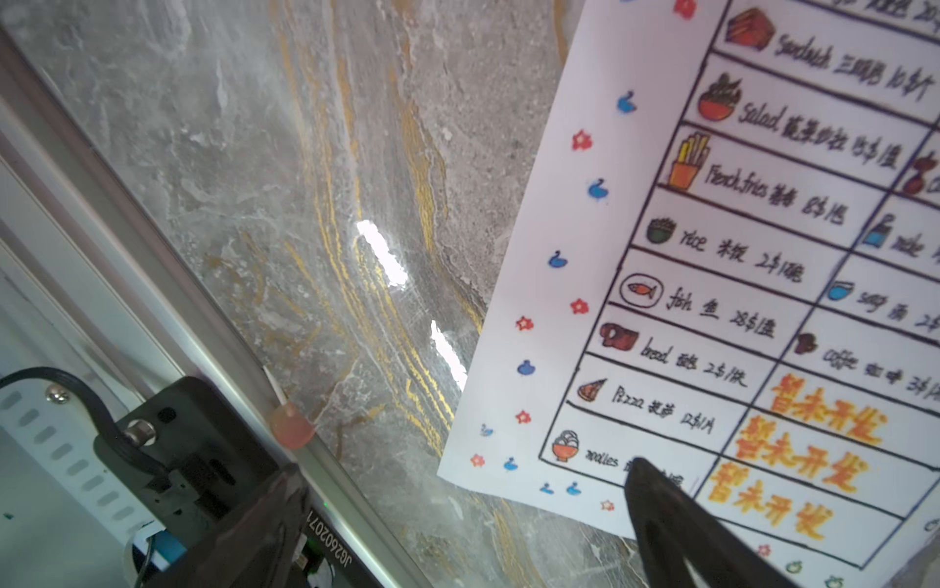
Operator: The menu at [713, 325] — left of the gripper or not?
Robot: nope
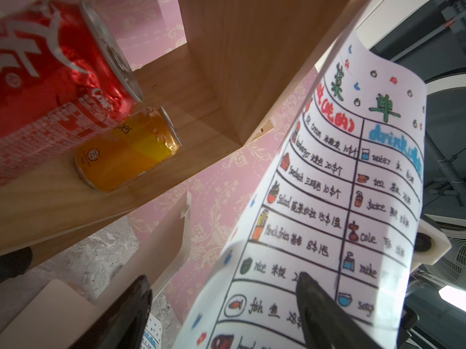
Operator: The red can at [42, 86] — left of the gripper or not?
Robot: yep
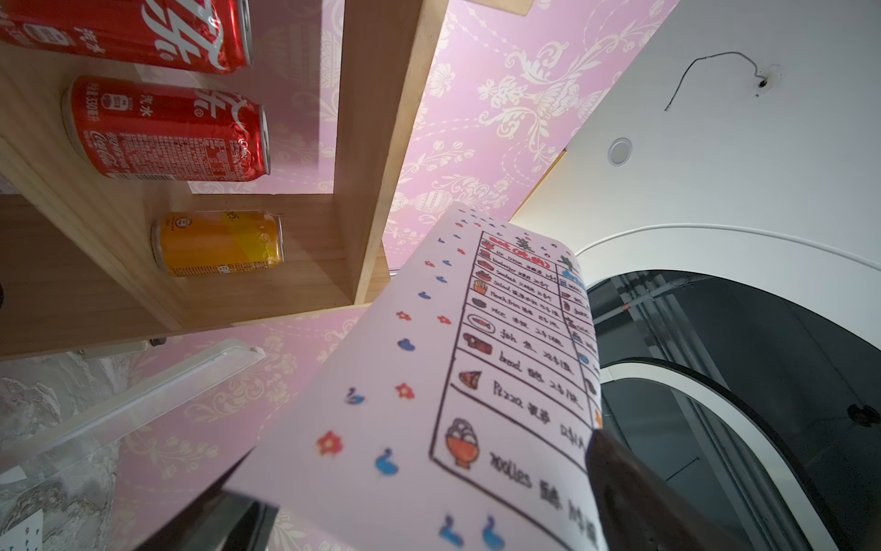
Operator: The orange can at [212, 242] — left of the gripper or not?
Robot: yep
